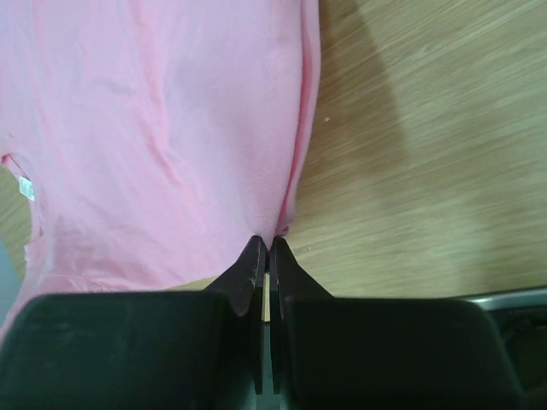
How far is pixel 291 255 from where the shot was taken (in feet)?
0.39

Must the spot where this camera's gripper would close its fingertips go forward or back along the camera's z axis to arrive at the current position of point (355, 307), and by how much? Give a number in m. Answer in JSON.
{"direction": "back", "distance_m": 0.115}

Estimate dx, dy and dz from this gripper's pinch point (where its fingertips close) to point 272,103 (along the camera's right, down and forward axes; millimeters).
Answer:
(1, -93, 98)

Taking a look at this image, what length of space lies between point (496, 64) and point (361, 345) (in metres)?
0.23

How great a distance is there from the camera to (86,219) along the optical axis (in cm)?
43.8

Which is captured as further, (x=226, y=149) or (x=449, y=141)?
(x=226, y=149)

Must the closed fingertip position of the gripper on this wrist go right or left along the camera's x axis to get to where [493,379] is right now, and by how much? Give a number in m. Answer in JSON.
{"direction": "right", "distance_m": 0.022}

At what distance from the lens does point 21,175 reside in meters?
0.52

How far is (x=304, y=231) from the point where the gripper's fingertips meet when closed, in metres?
0.15

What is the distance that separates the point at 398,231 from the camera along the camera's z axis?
0.841 ft

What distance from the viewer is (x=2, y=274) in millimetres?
716

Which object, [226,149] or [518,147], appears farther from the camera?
[226,149]

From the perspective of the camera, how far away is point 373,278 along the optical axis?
0.28m

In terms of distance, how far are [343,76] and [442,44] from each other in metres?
0.07

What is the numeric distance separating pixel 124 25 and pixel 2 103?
0.969 ft

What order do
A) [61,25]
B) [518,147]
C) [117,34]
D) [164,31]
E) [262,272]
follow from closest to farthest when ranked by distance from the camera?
[262,272], [518,147], [164,31], [117,34], [61,25]

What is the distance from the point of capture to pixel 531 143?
0.20 metres

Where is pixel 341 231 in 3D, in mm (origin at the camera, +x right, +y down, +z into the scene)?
(56, 23, 281)

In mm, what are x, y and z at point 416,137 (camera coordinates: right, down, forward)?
(99, -47, 233)

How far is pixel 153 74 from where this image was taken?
0.31 m

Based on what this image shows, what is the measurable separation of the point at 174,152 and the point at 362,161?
0.18m

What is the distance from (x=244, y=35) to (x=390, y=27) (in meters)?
0.10

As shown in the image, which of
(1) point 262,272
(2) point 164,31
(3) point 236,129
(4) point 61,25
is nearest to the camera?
(1) point 262,272

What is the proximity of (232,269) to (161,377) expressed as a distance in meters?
0.07

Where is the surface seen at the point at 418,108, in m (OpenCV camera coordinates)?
(0.098, -0.066, 0.228)

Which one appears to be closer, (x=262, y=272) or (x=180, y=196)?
(x=262, y=272)

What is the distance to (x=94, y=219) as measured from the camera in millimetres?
429
